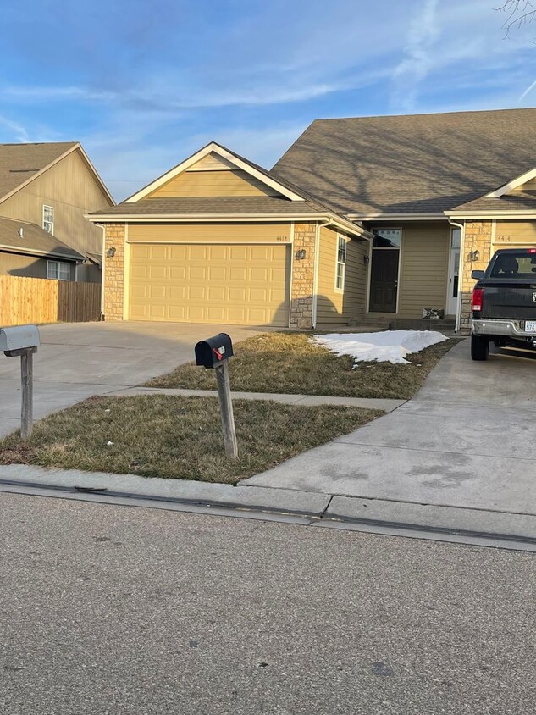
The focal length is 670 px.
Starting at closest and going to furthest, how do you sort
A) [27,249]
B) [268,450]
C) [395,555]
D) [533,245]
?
[395,555] < [268,450] < [533,245] < [27,249]

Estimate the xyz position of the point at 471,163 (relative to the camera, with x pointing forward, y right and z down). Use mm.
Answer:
(21594, 6584, -6269)

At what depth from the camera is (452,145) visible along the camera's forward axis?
75.3ft

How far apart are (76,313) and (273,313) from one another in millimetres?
9339

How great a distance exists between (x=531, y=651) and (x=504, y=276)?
30.0 feet

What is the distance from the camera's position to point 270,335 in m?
14.7

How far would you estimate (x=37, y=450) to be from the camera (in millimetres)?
6516

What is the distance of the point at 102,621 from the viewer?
3.26 m

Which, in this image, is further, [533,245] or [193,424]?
[533,245]

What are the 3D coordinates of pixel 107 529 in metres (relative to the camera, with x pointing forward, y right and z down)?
(4.66, -1.12, 1.20)

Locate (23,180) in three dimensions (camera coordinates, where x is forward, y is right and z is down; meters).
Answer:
(29.08, -10.68, -7.74)

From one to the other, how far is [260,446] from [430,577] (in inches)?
116

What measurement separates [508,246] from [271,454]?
40.3ft

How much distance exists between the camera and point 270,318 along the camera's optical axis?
1842 cm

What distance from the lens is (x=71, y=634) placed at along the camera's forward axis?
10.3 feet

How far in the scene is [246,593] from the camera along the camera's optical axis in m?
3.62

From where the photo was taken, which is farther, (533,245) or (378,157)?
(378,157)

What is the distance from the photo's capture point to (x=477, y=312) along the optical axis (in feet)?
35.4

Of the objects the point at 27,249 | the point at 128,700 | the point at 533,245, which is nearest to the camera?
the point at 128,700

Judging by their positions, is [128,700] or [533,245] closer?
[128,700]

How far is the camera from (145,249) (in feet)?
63.9

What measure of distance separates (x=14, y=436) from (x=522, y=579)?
521 centimetres

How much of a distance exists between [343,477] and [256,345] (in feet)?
25.0
